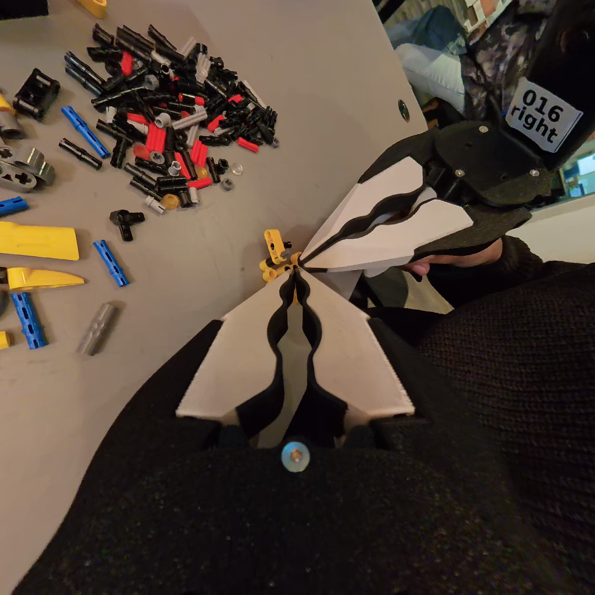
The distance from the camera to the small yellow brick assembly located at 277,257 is 0.169 meters.
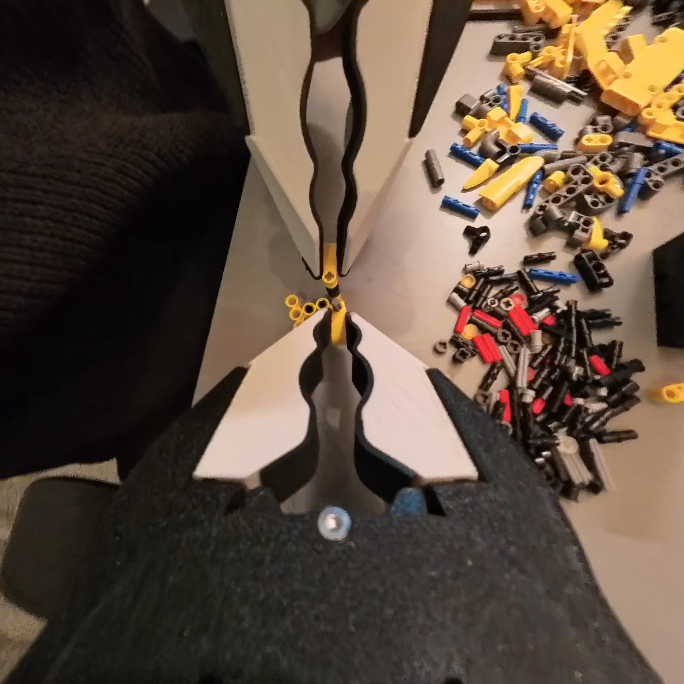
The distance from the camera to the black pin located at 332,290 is 0.159 meters.
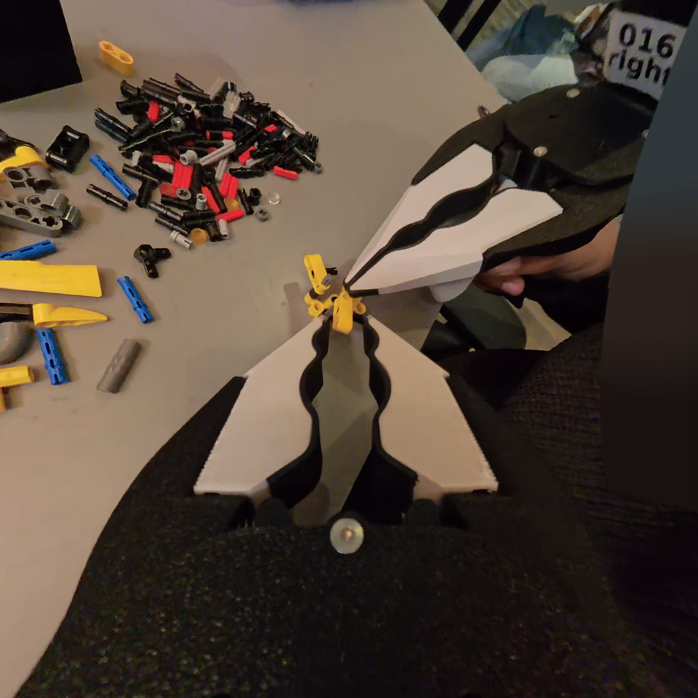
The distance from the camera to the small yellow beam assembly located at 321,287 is 0.169 meters.
